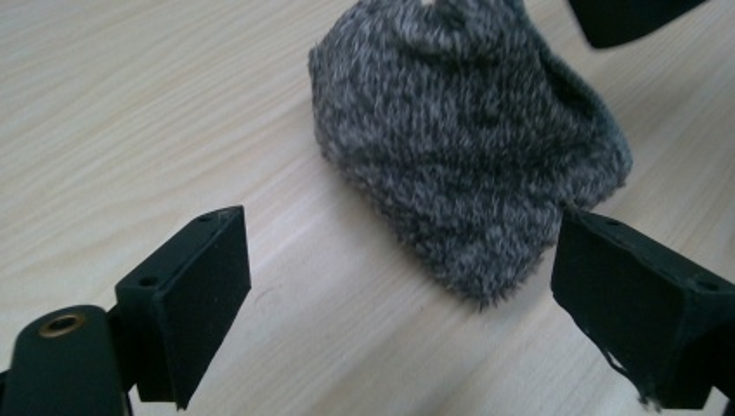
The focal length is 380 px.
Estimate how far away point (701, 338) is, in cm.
6.4
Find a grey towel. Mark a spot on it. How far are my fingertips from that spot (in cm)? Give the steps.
Where the fingertips would meet: pixel (399, 233), depth ~ 11.4 cm
Grey towel: pixel (468, 132), depth ~ 13.3 cm
Forward = object depth - fingertip depth = 13.3 - 11.4 = 1.9 cm
Right of the fingertips ~ 2.6 cm
Down from the fingertips ~ -3.4 cm
Straight-line distance = sqrt(forward**2 + right**2 + down**2) = sqrt(1.9**2 + 2.6**2 + (-3.4)**2) = 4.7 cm
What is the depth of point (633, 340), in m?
0.074
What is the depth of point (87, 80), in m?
0.228
